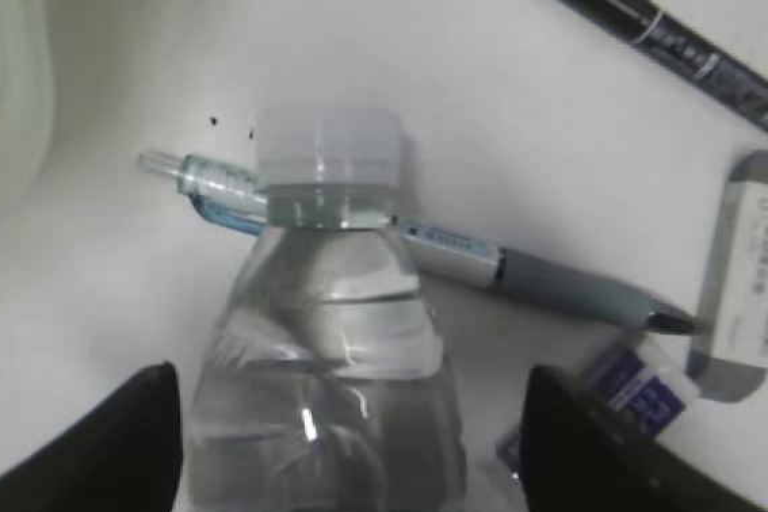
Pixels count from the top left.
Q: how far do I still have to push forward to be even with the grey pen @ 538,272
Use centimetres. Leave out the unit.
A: 5.3
